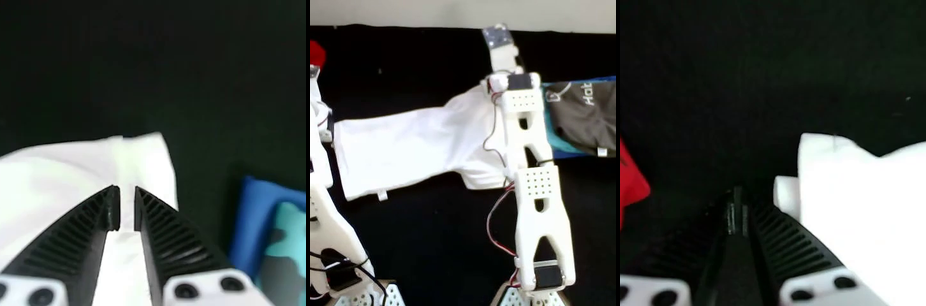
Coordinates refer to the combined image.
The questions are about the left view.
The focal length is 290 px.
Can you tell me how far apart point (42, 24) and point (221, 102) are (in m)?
0.114

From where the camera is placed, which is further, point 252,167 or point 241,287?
point 252,167

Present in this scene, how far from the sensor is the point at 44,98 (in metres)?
0.160

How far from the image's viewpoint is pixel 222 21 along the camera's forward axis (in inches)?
7.12

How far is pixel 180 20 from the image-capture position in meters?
0.177

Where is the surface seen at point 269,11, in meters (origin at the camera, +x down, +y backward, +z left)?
(-0.089, -0.186, -0.073)

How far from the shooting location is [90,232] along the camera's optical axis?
0.329 feet

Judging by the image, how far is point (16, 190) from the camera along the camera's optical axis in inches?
5.90

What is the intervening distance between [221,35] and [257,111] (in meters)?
0.051

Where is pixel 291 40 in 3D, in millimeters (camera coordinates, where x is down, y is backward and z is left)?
(-69, -187, -85)

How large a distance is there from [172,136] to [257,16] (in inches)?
3.67

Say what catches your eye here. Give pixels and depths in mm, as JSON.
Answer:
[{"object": "white shirt", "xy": [25, 190], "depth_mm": 149}, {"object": "blue shirt", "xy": [286, 236], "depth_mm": 147}]

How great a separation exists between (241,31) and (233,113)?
0.170 feet

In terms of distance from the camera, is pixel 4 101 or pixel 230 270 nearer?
pixel 230 270

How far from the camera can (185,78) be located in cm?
17.4

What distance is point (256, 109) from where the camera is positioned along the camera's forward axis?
179 millimetres

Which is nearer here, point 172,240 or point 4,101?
point 172,240

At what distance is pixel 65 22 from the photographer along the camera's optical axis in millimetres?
165
